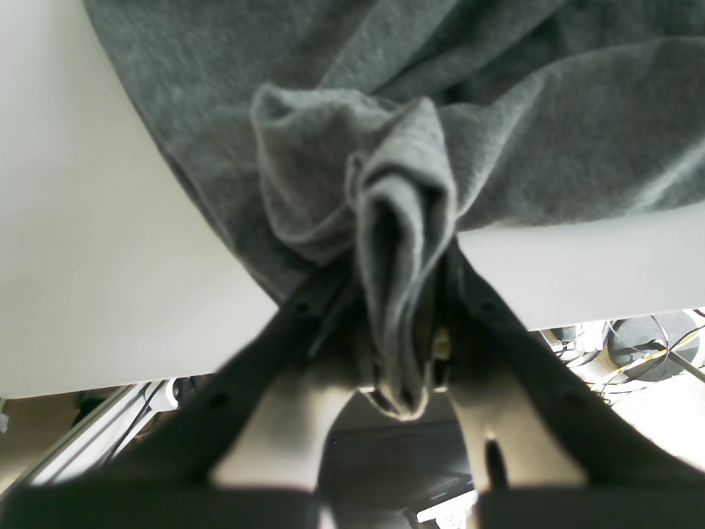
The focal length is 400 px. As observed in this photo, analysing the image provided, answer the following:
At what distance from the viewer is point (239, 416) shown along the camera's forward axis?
0.206 ft

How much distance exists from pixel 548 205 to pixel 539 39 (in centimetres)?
6.8

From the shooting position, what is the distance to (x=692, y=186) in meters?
0.156

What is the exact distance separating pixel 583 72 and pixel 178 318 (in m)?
0.227

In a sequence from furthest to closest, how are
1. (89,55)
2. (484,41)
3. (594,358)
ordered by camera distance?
(594,358)
(89,55)
(484,41)

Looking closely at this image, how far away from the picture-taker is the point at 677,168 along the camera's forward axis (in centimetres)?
14.8

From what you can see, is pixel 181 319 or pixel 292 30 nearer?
pixel 292 30

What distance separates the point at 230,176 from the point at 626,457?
6.24 inches

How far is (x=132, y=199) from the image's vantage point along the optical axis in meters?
0.213

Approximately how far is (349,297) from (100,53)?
0.608 feet

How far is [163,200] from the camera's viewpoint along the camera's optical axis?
0.689ft

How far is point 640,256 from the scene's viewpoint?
176 millimetres

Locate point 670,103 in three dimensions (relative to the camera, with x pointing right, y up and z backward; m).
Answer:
(0.129, 0.065, -0.147)

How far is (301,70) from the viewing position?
0.166 metres

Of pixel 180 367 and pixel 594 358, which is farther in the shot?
pixel 594 358

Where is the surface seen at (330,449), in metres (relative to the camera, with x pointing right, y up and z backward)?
(-0.029, -0.262, -0.571)

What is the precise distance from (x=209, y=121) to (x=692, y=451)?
146.3 centimetres

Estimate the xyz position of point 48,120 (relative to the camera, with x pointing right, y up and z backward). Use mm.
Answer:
(-145, 69, -210)

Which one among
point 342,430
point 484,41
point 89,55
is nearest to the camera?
point 484,41

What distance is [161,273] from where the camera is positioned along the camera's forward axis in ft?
0.725

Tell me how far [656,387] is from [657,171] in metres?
1.150

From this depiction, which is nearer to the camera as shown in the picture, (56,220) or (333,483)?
(56,220)

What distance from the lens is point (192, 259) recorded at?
21.6 centimetres
